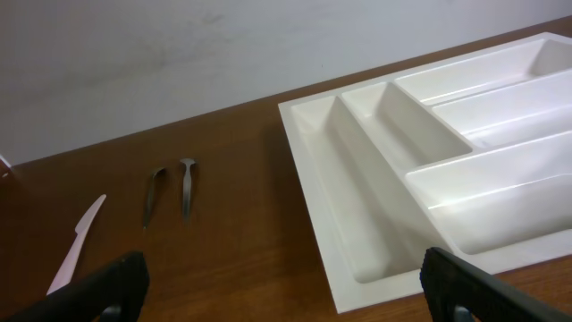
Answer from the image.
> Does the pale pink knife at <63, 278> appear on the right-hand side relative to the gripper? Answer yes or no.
no
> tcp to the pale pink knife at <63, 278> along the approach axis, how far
6.6 inches
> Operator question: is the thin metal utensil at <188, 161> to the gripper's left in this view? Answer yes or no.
yes
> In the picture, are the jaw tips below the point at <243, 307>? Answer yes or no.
no
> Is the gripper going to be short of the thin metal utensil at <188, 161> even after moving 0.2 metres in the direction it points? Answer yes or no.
yes
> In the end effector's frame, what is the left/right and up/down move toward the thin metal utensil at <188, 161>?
left 6.4 inches / down 5.3 inches
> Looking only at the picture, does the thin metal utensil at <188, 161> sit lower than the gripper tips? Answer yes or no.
no
